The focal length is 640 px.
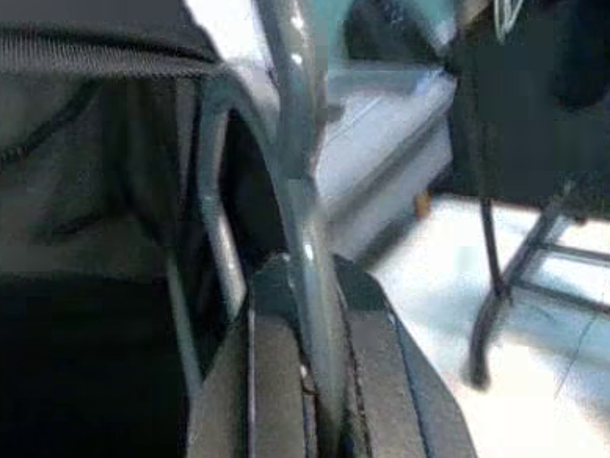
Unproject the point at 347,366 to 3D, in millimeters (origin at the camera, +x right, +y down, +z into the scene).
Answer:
(5, 16, 75)

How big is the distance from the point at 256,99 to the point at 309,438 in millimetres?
40

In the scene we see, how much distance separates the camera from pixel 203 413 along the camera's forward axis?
2.73 inches

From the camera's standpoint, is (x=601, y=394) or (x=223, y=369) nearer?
(x=223, y=369)

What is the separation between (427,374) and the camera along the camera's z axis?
77mm

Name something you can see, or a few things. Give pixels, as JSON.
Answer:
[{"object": "grey wire", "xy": [284, 102]}]

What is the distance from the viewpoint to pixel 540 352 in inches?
42.36

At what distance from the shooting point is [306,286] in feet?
0.25

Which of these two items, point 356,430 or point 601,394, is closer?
point 356,430

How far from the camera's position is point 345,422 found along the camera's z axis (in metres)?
0.07

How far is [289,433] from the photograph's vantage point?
0.221ft

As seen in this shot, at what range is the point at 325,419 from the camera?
0.236ft

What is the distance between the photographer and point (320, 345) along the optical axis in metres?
0.07

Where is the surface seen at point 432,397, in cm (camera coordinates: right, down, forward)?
(1.4, 1.9, 7.4)

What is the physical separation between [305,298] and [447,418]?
20 mm

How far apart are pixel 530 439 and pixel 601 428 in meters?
0.10

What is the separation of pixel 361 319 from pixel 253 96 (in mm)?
31
